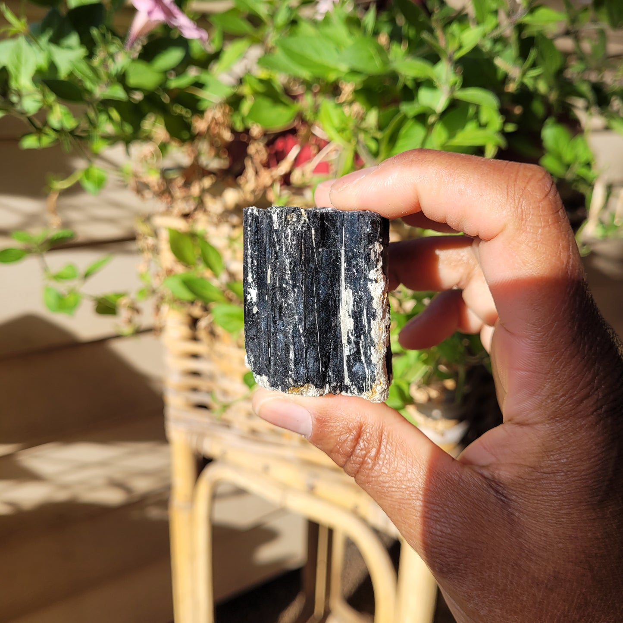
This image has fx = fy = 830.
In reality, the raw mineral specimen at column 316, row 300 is 40 mm wide.
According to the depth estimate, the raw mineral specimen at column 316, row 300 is 230 mm from the camera.
